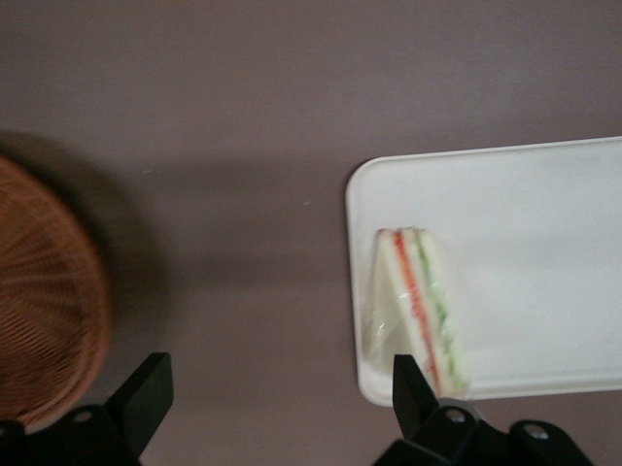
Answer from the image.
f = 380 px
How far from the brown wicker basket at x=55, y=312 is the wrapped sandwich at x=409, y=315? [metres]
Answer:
0.346 m
